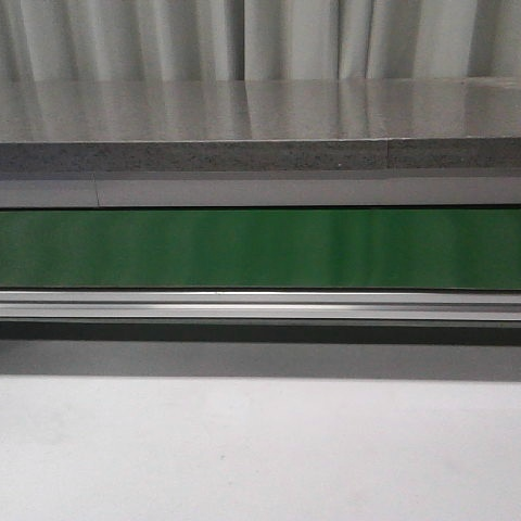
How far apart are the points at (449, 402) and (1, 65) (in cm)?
136.2
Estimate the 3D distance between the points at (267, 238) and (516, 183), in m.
0.39
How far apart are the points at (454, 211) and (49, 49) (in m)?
1.15
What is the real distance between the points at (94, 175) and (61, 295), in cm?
36.3
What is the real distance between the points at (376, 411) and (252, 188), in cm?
41.2
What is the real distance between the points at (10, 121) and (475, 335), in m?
1.30
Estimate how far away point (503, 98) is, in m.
1.26
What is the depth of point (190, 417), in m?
0.34
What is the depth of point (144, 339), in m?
0.43
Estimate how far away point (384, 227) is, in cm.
45.3
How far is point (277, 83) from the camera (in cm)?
126.8
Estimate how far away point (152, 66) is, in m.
1.30
